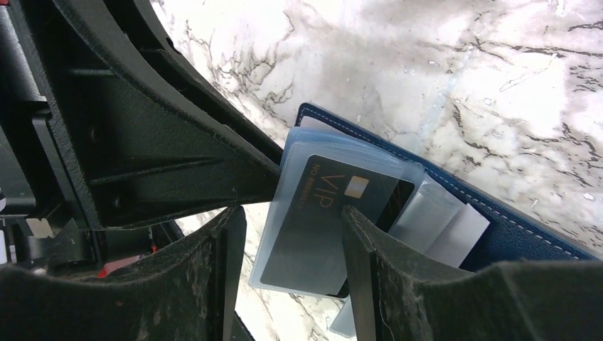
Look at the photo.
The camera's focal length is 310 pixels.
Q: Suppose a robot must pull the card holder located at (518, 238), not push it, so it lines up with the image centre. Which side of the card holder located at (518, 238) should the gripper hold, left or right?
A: left
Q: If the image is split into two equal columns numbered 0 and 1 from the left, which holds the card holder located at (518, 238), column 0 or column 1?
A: column 1
